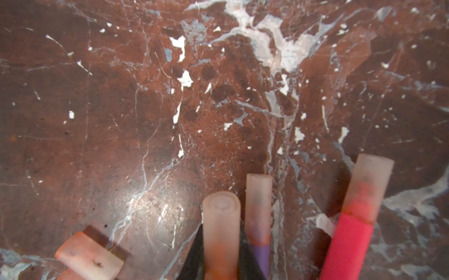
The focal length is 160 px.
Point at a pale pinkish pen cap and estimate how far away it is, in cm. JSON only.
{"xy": [81, 254], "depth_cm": 9.7}
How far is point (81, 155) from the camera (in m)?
0.109
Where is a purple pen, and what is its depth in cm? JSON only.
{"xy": [259, 182], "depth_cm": 9.6}
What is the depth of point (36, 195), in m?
0.110
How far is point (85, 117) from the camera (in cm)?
11.0
